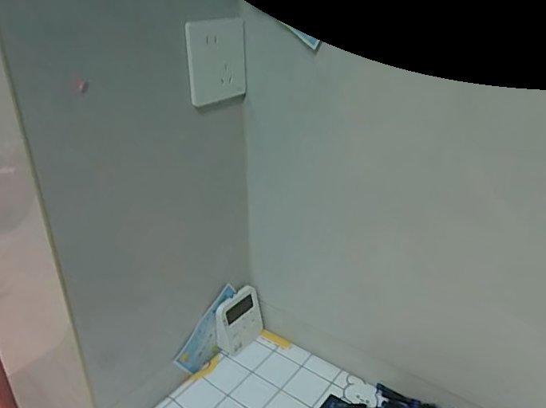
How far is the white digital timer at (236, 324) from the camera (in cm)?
64.9
